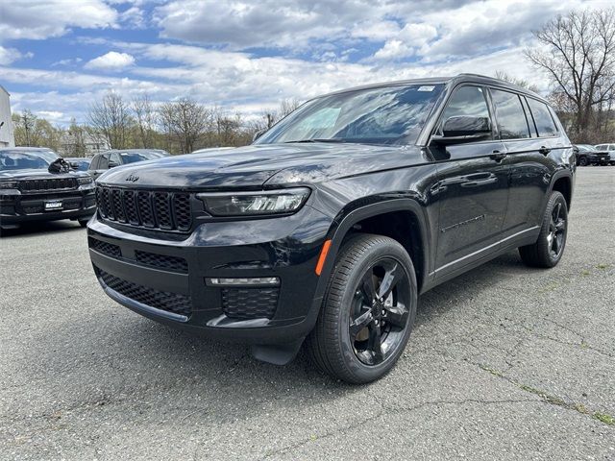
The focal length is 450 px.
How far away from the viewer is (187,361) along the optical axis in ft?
9.47

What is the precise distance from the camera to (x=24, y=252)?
21.5ft

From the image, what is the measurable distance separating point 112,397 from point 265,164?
1543mm

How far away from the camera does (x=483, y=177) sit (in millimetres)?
3402

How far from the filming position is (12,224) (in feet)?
25.7

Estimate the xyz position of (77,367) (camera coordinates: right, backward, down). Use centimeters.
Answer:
(-146, -287, 87)

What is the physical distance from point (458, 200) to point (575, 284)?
2.05 meters

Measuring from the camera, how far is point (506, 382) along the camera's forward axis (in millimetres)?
2574

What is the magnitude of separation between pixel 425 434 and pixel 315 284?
0.87 metres

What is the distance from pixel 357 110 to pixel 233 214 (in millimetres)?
1716

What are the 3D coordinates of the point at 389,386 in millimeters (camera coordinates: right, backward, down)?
(468, -2574, 890)

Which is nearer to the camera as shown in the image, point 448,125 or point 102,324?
point 448,125

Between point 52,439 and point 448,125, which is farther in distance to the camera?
point 448,125

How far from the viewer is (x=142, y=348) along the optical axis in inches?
122

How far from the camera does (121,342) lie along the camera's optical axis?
10.5 feet

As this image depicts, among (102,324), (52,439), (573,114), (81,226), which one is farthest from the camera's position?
(573,114)

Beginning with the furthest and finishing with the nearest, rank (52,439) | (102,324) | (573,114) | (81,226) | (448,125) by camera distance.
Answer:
1. (573,114)
2. (81,226)
3. (102,324)
4. (448,125)
5. (52,439)

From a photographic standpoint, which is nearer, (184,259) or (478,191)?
(184,259)

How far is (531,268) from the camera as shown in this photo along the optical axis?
491 cm

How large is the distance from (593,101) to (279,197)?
59.9m

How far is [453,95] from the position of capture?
3299 millimetres

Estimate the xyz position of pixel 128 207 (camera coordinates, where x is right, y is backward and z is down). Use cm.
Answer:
(-102, -256, -13)

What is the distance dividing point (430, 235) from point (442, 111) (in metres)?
0.90
